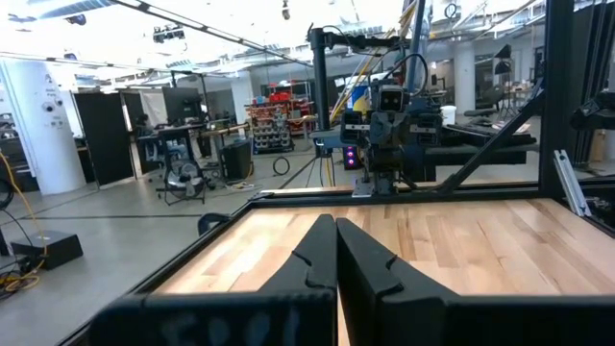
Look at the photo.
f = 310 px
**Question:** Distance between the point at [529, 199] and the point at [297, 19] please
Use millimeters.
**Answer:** 4810 millimeters

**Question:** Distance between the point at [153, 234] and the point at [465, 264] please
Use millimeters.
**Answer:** 3286 millimeters

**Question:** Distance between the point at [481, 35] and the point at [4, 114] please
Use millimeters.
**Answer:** 6541 millimeters

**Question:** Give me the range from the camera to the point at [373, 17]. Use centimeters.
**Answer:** 458.8 centimeters

